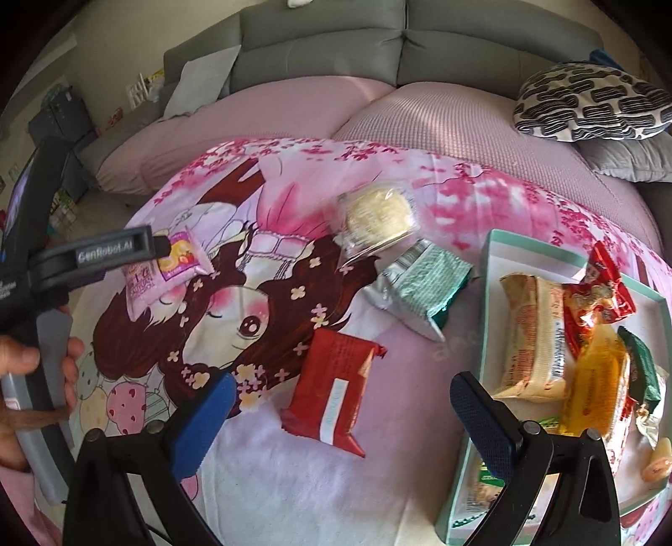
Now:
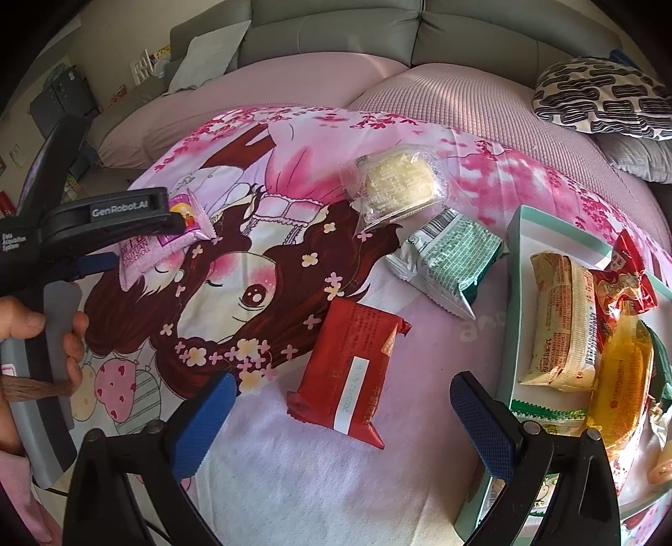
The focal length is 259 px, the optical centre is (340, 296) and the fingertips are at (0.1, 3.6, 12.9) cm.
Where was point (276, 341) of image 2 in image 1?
[271, 366]
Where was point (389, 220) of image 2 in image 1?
[368, 254]
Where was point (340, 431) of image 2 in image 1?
[326, 443]
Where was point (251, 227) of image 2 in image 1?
[245, 263]
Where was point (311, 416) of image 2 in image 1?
[301, 430]
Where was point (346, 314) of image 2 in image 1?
[328, 342]
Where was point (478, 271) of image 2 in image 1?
[446, 298]
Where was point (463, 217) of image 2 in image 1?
[435, 247]
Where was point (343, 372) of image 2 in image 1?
[326, 391]
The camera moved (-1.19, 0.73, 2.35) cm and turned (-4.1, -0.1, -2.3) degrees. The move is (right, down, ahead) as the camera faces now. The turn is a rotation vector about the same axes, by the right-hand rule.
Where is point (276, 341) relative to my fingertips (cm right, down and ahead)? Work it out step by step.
Match in image 1: (271, 366)
Lens distortion: small
Without the rotation = (271, 366) rotated by (4.1, 0.1, 2.3) degrees = (270, 344)
Disparity in x = 270 − 276 = -6 px, too small to triangulate
Estimated depth ≈ 16.6 cm
Right of the camera ≈ -4.2 cm
Down from the camera ≈ 3.0 cm
From the fingertips = (right, down, depth) − fingertips = (-4.2, 3.0, 16.6) − (0.1, 3.6, 12.9) = (-4.3, -0.6, 3.7) cm
Between the fingers? no
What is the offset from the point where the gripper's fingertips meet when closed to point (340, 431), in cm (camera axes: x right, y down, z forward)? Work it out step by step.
Match in image 1: (326, 443)
Lens distortion: too large to triangulate
Estimated depth ≈ 12.5 cm
Right of the camera ≈ 0.0 cm
Down from the camera ≈ 7.2 cm
From the fingertips = (right, down, depth) − fingertips = (0.0, 7.2, 12.5) − (0.1, 3.6, 12.9) = (-0.1, 3.6, -0.4) cm
Between the fingers? no
